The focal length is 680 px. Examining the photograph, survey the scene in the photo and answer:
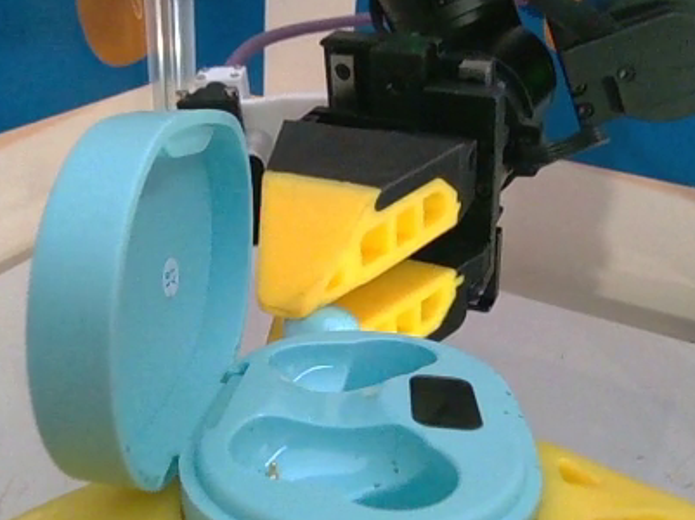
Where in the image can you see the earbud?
(324, 323)

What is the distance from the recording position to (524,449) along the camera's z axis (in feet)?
0.25

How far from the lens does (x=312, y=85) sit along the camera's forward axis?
0.78m

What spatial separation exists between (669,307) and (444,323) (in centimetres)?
57.4

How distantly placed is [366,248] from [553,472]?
4.30 inches

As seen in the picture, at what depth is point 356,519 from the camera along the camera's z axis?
0.203ft

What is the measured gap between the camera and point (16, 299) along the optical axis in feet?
2.07

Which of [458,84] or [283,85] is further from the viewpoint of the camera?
[283,85]

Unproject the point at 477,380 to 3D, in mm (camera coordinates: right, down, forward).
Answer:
(17, 16, 91)

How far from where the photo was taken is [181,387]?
89 millimetres

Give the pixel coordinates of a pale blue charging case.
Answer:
[354,487]

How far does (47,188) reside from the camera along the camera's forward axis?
2.372ft

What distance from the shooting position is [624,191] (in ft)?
2.23

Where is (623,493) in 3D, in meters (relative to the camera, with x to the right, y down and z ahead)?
(0.030, 0.025, 0.075)

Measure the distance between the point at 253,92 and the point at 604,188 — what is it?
418 mm

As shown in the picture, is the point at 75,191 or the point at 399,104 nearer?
the point at 75,191

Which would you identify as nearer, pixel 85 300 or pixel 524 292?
pixel 85 300

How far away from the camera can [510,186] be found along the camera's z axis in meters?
0.73

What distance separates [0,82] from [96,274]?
2.218ft
